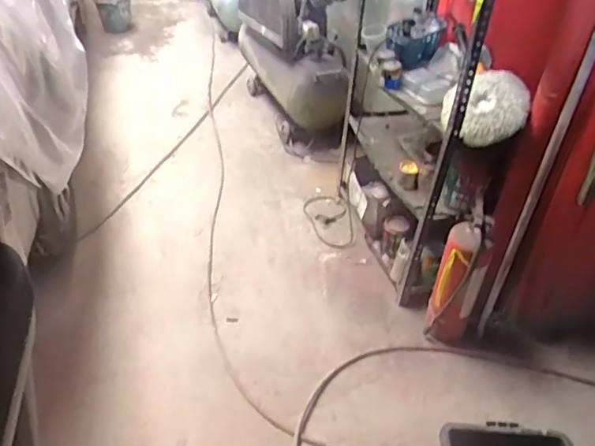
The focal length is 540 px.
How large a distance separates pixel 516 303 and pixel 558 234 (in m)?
0.27

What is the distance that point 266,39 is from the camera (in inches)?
93.13

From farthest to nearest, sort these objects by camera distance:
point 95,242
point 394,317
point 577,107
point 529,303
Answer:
point 95,242 → point 394,317 → point 529,303 → point 577,107

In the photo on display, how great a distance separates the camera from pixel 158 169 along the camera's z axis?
110.74 inches

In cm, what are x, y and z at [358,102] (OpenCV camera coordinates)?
(24.4, -48.4, 215.2)

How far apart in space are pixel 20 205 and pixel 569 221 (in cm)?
163.4

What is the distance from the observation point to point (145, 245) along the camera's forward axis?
2190 mm

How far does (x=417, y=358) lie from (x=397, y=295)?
25.6 cm

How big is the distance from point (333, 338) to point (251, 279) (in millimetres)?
391

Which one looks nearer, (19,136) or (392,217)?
(19,136)

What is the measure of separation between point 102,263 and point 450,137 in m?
1.43

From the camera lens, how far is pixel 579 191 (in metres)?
1.37

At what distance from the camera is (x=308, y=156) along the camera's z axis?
2.53 meters

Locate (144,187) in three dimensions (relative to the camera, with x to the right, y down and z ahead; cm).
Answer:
(-75.1, -17.7, 265.1)

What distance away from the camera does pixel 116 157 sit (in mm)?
2534

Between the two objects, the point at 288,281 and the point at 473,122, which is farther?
the point at 288,281

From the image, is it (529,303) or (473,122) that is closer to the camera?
(473,122)

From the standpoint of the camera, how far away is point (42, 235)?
6.211 ft

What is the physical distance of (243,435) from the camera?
5.087 feet

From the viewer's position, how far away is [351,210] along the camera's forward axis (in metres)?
2.18

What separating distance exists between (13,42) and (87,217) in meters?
0.91

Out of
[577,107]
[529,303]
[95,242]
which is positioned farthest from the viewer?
[95,242]

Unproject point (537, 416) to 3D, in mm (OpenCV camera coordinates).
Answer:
(684, 551, 1534)
